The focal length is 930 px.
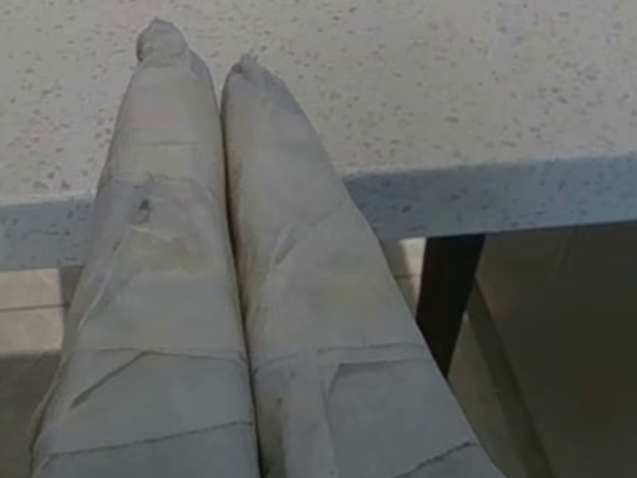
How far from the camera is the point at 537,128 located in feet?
1.20

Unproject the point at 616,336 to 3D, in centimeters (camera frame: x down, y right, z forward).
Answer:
(9.9, 30.4, 106.2)

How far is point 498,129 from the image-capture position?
1.192ft

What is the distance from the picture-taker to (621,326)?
1.04 metres

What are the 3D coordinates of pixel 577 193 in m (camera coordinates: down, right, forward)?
(-0.018, 0.095, 0.372)

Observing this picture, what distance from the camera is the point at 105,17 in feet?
1.26

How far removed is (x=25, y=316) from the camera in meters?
1.38

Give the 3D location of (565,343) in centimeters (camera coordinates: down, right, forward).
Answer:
(12.1, 28.4, 118.9)

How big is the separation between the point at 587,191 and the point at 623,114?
0.03m

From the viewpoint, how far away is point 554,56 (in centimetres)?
39.3

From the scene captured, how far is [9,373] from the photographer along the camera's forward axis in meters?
1.31

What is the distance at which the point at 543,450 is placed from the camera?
1.29 meters

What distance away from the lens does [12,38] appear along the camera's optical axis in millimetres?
369
